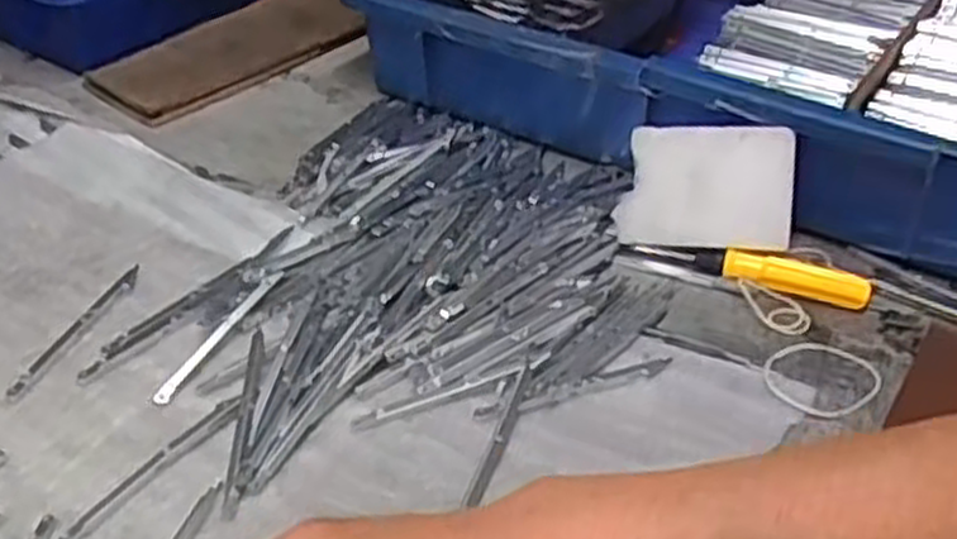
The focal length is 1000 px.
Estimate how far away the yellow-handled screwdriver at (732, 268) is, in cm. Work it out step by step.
Edge pixels: (621, 246), (874, 293)
Actual size across the view ≈ 12.9 cm
Apparent size = √((874 - 621)² + (293 - 246)²) = 257 px
Distance from the camera = focal length × actual size / apparent size = 1000 × 12.9 / 257 = 50.2 cm
